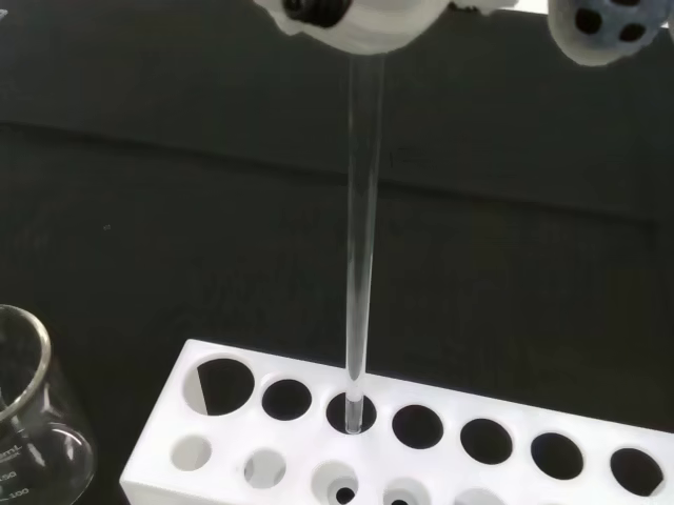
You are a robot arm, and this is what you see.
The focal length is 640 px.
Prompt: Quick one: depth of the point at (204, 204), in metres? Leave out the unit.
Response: 0.488

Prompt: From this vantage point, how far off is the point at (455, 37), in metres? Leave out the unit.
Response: 0.686

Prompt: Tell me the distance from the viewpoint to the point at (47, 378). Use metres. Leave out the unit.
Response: 0.276

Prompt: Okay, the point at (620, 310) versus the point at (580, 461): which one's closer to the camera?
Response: point at (580, 461)

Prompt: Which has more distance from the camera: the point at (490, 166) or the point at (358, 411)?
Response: point at (490, 166)

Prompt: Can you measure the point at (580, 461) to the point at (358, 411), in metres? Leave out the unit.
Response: 0.093

